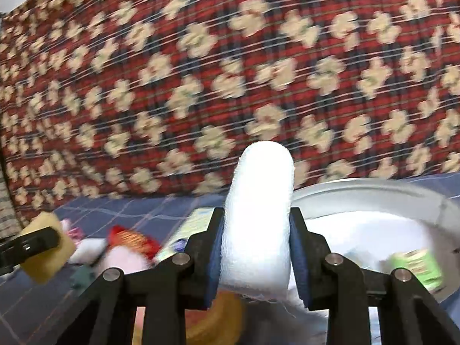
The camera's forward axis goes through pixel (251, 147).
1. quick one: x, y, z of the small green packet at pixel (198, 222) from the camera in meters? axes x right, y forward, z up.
-0.076, 0.300, -0.092
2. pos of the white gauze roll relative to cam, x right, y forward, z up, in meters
0.000, 0.088, -0.042
